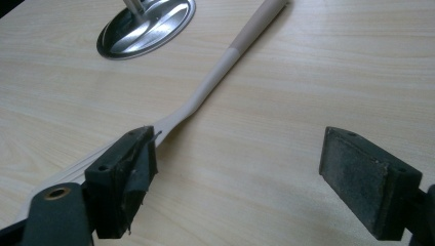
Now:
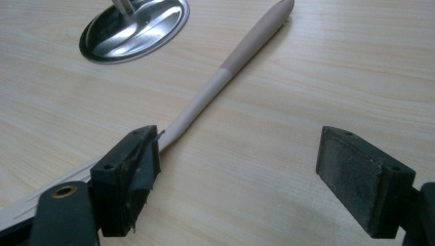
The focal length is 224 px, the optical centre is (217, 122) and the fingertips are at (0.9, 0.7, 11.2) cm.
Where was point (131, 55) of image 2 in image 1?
[145, 49]
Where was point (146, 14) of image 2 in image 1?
[156, 12]
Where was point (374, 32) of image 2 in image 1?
[376, 1]
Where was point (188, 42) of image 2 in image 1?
[196, 32]
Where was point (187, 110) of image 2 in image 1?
[199, 88]
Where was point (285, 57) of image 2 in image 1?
[290, 34]
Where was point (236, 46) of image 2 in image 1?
[242, 28]
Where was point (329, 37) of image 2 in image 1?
[331, 11]
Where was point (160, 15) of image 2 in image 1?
[169, 12]
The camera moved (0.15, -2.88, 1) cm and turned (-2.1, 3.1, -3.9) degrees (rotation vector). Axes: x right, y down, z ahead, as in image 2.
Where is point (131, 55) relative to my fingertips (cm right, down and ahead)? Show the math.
Same point in image 1: (145, 49)
Lens distortion: small
Without the rotation = (145, 49) rotated by (2.1, -3.1, 3.9) degrees = (136, 33)
Parallax in y = 33 − 55 = -22 px
Pixels from centre = 33 − 122 = -89 px
Depth = (focal length × move down − pixels from centre × move ahead) / parallax = (224 × (-2.88) − (-89) × 1) / (-22) = (-645.12 − (-89)) / (-22) = -556.12 / (-22) = 25.3 cm
Right of the camera = (x − centre x) × depth / focal length = (131 − 217) × 25.3 / 224 = -9.7 cm
Down from the camera = (y − centre y) × depth / focal length = (55 − 122) × 25.3 / 224 = -7.6 cm
Offset = (right, down, depth) − fingertips = (-9.7, -7.6, 25.3) − (0.9, 0.7, 11.2) = (-10.6, -8.3, 14.1) cm
Between the fingers? no
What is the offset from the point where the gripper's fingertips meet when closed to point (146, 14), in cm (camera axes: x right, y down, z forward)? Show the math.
Same point in image 1: (156, 12)
Lens distortion: small
Without the rotation = (156, 12) rotated by (2.1, -3.1, 3.9) degrees = (150, -5)
Parallax in y = -5 − 14 = -19 px
Pixels from centre = -5 − 122 = -127 px
Depth = (focal length × move down − pixels from centre × move ahead) / parallax = (224 × (-2.88) − (-127) × 1) / (-19) = (-645.12 − (-127)) / (-19) = -518.12 / (-19) = 27.3 cm
Right of the camera = (x − centre x) × depth / focal length = (146 − 217) × 27.3 / 224 = -8.7 cm
Down from the camera = (y − centre y) × depth / focal length = (14 − 122) × 27.3 / 224 = -13.2 cm
Offset = (right, down, depth) − fingertips = (-8.7, -13.2, 27.3) − (0.9, 0.7, 11.2) = (-9.6, -13.9, 16.1) cm
Between the fingers? no
